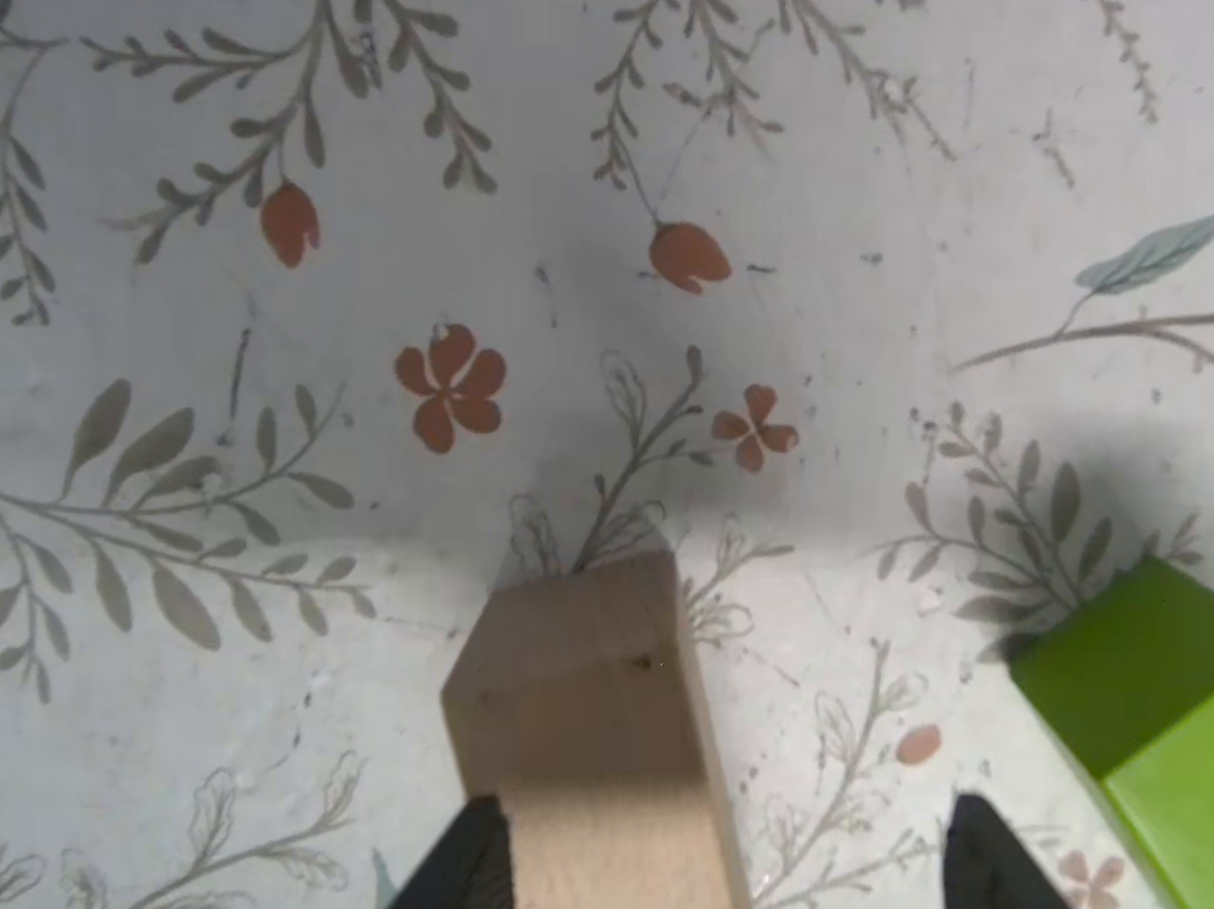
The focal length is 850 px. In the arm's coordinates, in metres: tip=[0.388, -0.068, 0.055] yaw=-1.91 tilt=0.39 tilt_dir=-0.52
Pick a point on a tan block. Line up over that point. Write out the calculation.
Tan block: pixel (607, 821)
Spot straight below the gripper: (716, 789)
Offset right in the image ≈ -0.013 m
Offset up in the image ≈ -0.002 m
Image right, in the arm's axes = (cos(yaw), sin(yaw)) = (cos(-1.91), sin(-1.91)) = (-0.333, -0.943)
Image up, in the arm's axes = (-sin(yaw), cos(yaw)) = (0.943, -0.333)
Move = offset right × image right + offset up × image up = -0.013 × (-0.333, -0.943) + (-0.002) × (0.943, -0.333) = (0.002, 0.013) m
New position = tip + move = (0.388, -0.068) + (0.002, 0.013) = (0.390, -0.055) m
Distance to move = √(0.002² + 0.013²) = 0.013 m
Lined up to begin with (within 0.02 m)? 0.013 < 0.02, so yes
